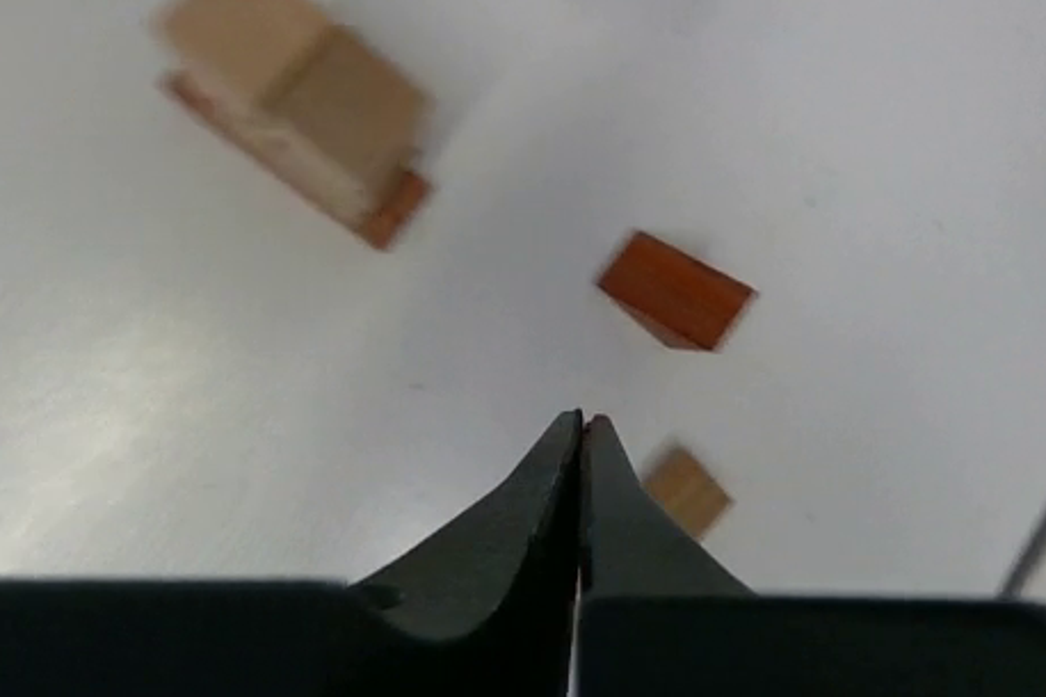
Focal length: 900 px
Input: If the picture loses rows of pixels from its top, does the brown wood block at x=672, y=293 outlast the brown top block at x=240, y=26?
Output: yes
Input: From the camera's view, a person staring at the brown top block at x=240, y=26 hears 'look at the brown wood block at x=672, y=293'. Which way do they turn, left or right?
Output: right
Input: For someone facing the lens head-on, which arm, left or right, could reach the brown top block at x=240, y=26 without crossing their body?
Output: right
